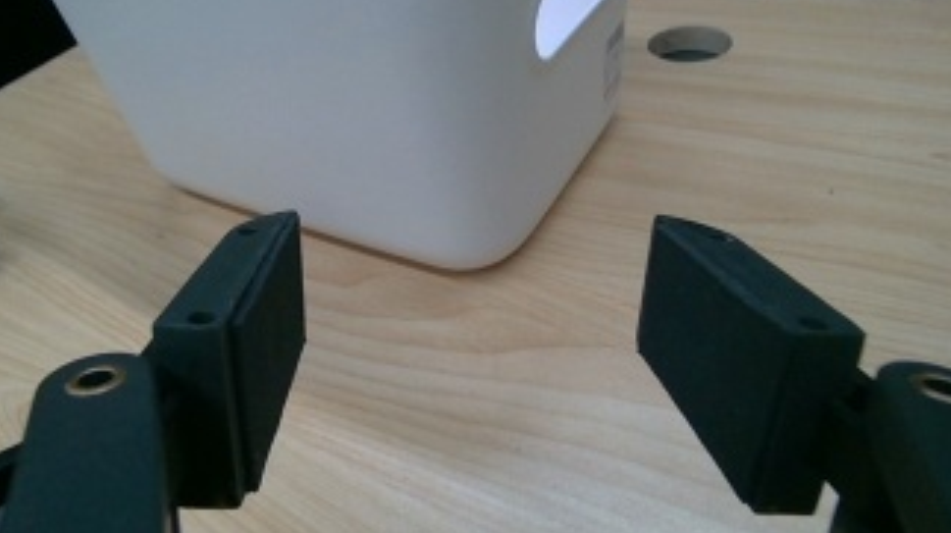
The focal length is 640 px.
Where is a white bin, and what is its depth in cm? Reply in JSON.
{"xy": [357, 60], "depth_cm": 21.6}
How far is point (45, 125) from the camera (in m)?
0.499
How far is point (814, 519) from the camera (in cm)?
18.4
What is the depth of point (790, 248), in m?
0.261
